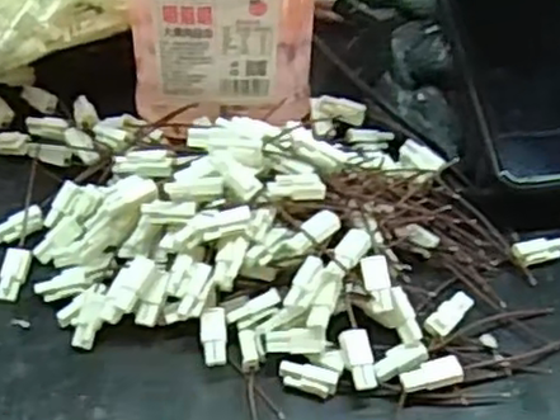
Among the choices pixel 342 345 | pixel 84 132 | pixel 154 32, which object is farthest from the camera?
pixel 84 132

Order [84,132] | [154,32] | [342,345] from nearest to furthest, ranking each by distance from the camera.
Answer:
[342,345] < [154,32] < [84,132]

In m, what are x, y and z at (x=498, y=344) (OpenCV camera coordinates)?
(0.100, 0.062, 0.386)

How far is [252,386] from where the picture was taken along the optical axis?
0.362 meters

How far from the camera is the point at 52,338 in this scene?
0.377 m

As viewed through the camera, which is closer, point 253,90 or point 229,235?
point 229,235

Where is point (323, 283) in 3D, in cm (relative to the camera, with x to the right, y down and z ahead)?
(1.9, 3.2, 36.5)

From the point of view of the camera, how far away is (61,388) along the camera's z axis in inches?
14.23

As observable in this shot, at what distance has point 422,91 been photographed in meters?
0.466

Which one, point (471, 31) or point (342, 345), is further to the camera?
point (471, 31)

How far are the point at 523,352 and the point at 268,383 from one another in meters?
0.117

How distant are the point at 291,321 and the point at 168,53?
147 millimetres

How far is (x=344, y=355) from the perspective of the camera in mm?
362

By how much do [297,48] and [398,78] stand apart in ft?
0.252

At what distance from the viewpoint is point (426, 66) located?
18.50 inches

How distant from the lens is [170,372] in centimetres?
36.8

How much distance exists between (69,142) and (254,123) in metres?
0.108

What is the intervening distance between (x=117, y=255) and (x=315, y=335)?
102mm

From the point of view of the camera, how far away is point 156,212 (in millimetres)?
374

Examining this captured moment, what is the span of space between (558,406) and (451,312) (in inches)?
2.36

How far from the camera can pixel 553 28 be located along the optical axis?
18.26 inches

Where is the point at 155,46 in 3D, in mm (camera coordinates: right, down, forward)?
(-62, -81, 408)

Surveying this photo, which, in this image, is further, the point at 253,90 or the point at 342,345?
the point at 253,90
